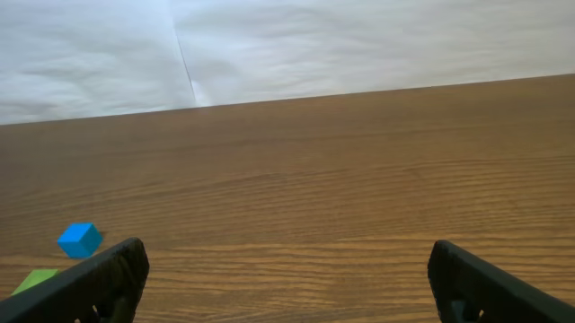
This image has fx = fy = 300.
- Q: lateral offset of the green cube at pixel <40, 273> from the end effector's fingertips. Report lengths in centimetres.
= 24 left
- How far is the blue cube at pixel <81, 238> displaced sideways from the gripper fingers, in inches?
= 9 left
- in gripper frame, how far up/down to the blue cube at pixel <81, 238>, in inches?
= 6 down
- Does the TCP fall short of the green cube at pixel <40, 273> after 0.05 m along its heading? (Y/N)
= Y.
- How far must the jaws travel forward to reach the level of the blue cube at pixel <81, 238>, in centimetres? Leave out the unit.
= 16
